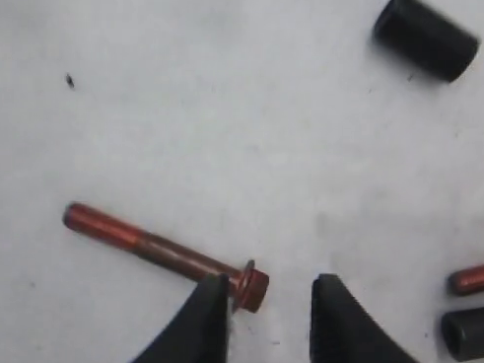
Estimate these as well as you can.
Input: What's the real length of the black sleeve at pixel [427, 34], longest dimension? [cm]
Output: 3.5 cm
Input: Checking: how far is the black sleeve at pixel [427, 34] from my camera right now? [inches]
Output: 6.5 in
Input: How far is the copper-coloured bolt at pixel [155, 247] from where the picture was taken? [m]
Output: 0.173 m
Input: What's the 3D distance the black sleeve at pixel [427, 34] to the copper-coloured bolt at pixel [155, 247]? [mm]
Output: 120 mm
